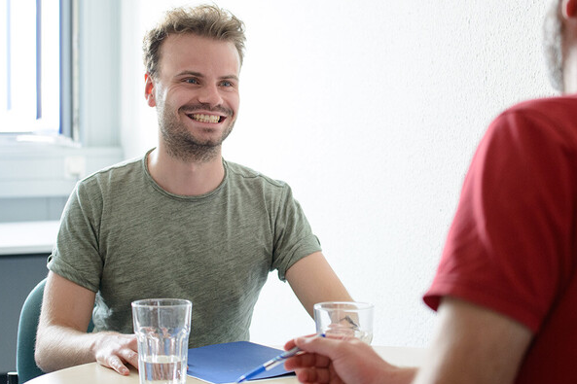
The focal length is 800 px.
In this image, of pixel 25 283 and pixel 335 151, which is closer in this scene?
pixel 335 151

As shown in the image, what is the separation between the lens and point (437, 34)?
5.43ft

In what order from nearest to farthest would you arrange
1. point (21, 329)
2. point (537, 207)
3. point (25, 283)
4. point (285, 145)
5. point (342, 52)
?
point (537, 207) → point (21, 329) → point (342, 52) → point (285, 145) → point (25, 283)

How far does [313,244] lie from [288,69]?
32.7 inches

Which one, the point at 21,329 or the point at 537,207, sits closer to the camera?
the point at 537,207

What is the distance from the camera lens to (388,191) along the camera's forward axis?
72.8 inches

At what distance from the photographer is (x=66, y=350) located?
4.64ft

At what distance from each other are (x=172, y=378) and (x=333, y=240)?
1111 mm

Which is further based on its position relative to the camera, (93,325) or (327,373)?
(93,325)

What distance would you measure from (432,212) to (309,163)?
0.65m

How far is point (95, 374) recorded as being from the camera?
1213mm

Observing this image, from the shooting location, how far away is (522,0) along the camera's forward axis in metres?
1.42

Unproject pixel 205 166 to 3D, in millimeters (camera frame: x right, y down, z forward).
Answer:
(-180, -55, 1739)

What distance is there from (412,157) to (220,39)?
500 millimetres

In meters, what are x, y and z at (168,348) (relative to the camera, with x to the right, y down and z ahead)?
(-0.16, 0.21, 1.09)

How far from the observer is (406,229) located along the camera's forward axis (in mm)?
1777

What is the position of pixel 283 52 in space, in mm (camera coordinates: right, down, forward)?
(-15, -425, 2417)

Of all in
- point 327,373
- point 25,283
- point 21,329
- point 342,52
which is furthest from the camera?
point 25,283

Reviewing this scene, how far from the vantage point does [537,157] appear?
1.91 feet

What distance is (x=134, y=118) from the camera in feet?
11.7

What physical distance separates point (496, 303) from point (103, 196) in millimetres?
1235

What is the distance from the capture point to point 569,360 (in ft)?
2.00

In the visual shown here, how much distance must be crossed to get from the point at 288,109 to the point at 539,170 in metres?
1.84
